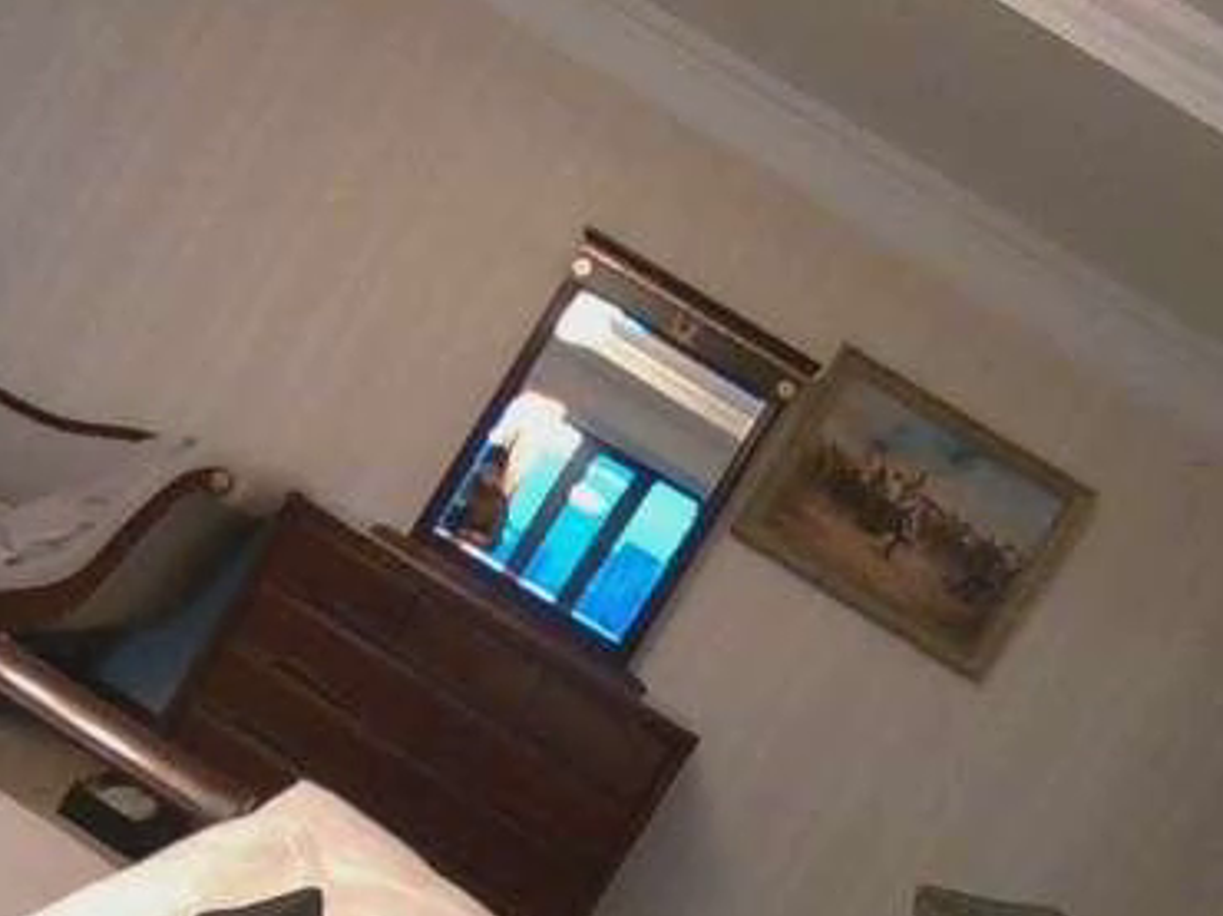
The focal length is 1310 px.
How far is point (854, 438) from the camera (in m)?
3.545
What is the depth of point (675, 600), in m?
3.577
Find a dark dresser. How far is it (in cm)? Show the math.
Location: (358, 672)
Opposite edges: (232, 610), (632, 836)
Apparent size = √((632 - 232)² + (836 - 610)²) = 459 px
Actual size ≈ 110.0 cm
Distance = focal length · actual size / apparent size = 1310 · 110.0 / 459 = 313.9 cm
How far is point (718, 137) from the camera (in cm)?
356.0
